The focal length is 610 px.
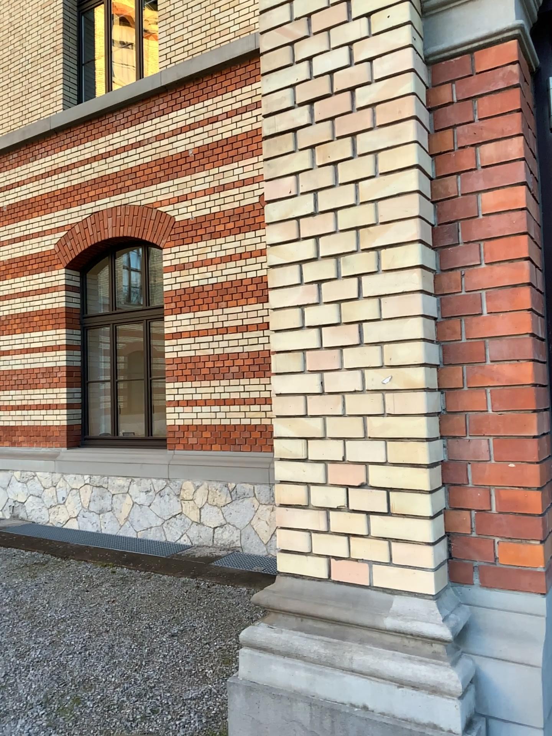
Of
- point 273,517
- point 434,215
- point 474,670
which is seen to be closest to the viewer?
point 474,670

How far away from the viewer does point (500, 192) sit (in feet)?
5.65

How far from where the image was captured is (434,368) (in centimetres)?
176

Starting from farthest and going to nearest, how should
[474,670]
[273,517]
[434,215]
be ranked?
[273,517] → [434,215] → [474,670]

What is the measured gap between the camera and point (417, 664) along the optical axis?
1593mm

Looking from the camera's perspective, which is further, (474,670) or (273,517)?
(273,517)

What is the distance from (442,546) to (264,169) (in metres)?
1.30

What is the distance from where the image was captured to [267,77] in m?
2.01

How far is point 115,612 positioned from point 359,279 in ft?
12.2

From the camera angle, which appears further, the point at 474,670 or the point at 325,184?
the point at 325,184

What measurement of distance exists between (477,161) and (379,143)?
0.28 metres

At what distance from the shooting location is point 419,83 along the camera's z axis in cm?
184

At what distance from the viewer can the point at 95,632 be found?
418 cm

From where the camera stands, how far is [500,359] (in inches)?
67.5

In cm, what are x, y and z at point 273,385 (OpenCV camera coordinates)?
(-1, 8, 197)

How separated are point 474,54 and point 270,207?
74 centimetres

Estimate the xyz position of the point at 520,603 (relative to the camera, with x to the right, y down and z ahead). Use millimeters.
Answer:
(655, 651, 1629)

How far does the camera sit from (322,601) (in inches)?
70.4

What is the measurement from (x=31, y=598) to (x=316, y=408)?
13.0 ft

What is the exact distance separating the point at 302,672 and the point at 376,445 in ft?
2.24

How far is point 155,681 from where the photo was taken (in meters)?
3.50

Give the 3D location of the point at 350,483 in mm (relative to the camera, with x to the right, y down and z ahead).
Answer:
(223, 362, 1794)
